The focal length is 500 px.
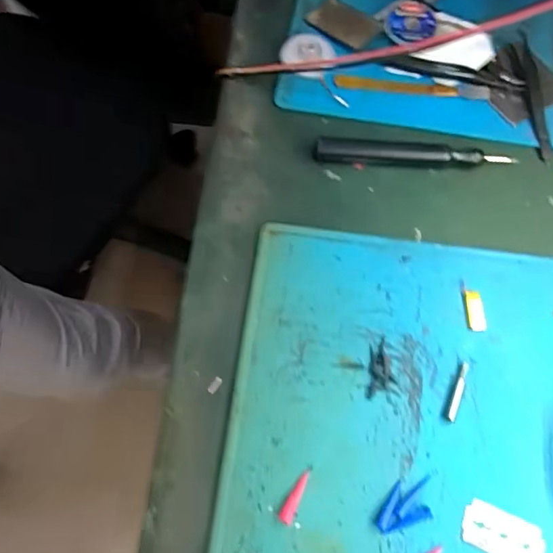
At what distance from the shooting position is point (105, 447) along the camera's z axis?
1034 mm

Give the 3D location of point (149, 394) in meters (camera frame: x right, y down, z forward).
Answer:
(-0.264, 0.247, 1.052)

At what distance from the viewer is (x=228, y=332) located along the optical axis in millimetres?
324

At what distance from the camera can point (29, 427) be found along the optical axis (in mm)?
1021

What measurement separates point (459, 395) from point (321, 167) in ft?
0.604

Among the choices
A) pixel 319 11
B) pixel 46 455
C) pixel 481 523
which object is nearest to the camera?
pixel 481 523

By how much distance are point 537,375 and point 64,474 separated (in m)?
0.976

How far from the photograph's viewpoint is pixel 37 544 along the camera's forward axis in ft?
3.159

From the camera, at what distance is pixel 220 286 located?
338 mm

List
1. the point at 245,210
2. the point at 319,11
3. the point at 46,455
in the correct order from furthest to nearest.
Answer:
1. the point at 46,455
2. the point at 319,11
3. the point at 245,210

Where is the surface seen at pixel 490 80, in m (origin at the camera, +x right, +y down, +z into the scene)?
(0.171, -0.156, 0.397)

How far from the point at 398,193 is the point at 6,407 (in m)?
0.963

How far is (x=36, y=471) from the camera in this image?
100.8 cm

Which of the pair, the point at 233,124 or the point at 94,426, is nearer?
the point at 233,124

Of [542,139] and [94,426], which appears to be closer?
[542,139]

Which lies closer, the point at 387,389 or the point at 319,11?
the point at 387,389

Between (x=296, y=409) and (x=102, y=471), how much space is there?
2.845 feet

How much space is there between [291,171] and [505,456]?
233 mm

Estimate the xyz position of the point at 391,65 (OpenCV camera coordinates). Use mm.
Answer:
(93, -171, 402)

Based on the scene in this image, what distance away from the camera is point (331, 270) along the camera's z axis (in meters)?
0.339

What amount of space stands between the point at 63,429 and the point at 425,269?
3.053ft

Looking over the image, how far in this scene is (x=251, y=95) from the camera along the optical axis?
0.400 m

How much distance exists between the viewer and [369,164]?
37.2 cm
